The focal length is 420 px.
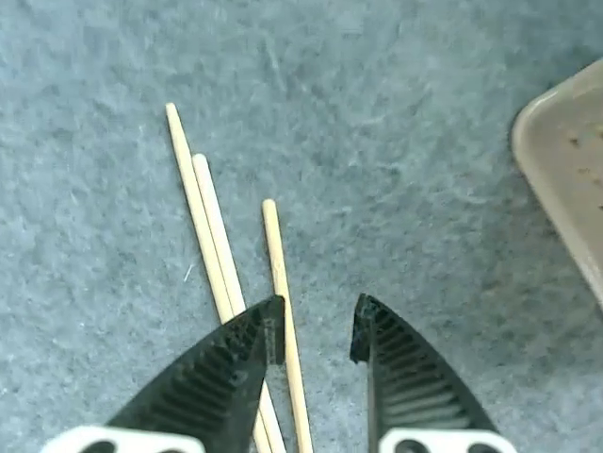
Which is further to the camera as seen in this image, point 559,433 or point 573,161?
point 559,433

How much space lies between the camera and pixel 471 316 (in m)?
0.19

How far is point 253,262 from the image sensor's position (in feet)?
0.58

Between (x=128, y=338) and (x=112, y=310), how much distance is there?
0.01 meters

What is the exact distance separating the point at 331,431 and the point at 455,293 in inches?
3.19

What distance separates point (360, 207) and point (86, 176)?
0.11 meters

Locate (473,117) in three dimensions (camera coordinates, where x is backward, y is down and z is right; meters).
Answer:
(-0.180, -0.046, 0.068)

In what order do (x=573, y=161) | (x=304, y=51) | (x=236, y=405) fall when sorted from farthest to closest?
1. (x=304, y=51)
2. (x=573, y=161)
3. (x=236, y=405)

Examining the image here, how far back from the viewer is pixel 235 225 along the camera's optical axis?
0.18m

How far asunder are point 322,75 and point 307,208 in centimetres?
5.5

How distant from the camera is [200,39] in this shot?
0.17 metres

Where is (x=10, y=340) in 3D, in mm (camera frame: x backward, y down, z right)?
(-174, 46, -124)

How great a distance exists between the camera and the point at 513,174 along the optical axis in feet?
0.60

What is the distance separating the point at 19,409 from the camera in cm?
17.7

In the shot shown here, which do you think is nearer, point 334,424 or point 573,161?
point 573,161

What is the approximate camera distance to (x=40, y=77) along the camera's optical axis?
16.8cm

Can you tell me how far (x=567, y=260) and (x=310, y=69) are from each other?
0.452 feet

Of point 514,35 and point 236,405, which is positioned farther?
point 514,35

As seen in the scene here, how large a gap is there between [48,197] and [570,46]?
0.739 feet

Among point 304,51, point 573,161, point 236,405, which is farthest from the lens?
point 304,51

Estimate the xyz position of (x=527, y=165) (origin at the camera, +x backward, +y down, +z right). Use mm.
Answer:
(-178, -26, 90)

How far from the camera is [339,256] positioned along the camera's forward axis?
0.18 meters

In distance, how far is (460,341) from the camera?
0.611 feet
